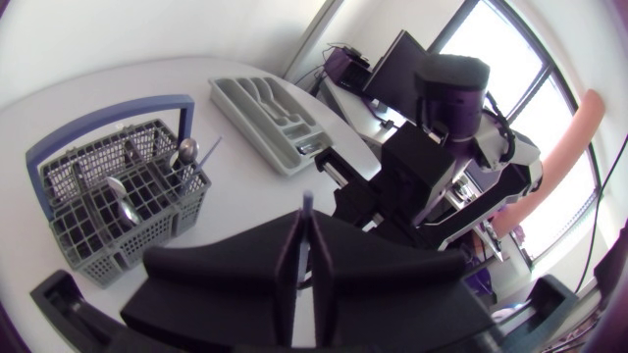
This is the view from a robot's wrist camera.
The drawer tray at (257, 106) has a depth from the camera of 23.5 in.
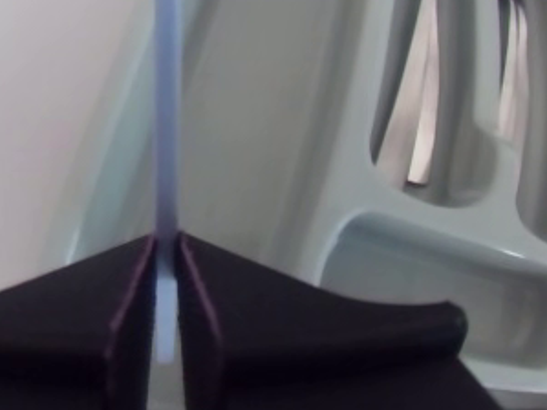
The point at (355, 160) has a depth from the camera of 5.4 in.
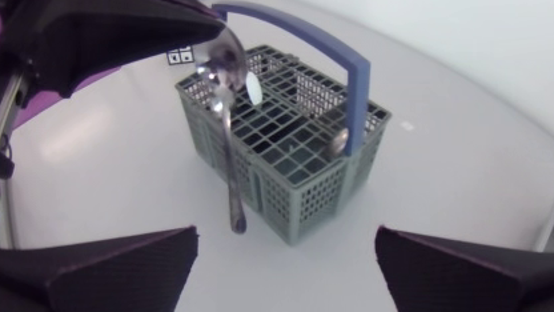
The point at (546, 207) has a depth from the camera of 13.5 in.
